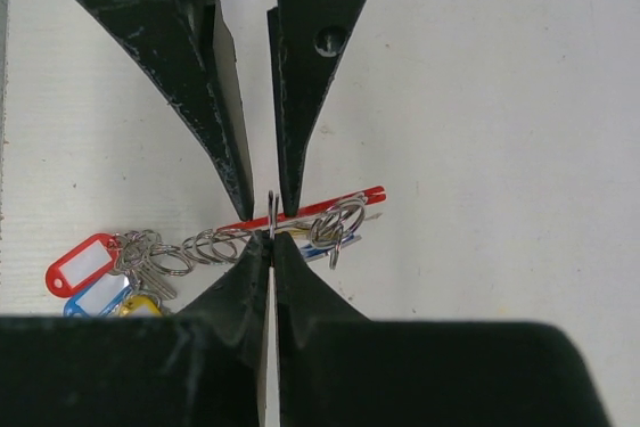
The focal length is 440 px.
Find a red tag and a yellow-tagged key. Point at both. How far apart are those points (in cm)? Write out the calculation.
Red tag: pixel (91, 259), depth ≈ 26.1 cm
Yellow-tagged key: pixel (140, 305), depth ≈ 26.3 cm
Difference in the image plane ≈ 4.0 cm
Depth difference = 26.3 − 26.1 = 0.2 cm
Straight-line distance = √(difference in the image plane² + depth difference²) = √(4.0² + 0.2²) = 4.0 cm
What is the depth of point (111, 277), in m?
0.26
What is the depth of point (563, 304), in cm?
33.0
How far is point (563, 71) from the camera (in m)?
0.36
